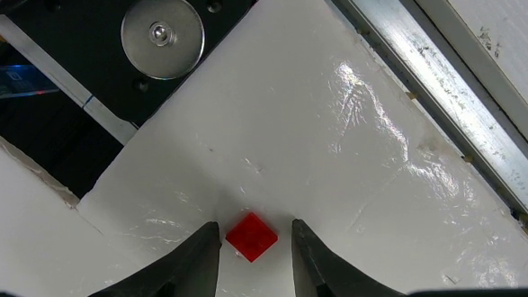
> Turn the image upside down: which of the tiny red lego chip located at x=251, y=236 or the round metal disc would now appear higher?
the tiny red lego chip
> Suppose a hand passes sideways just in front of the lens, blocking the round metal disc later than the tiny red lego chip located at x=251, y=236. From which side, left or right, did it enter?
right
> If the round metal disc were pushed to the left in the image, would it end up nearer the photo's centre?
no
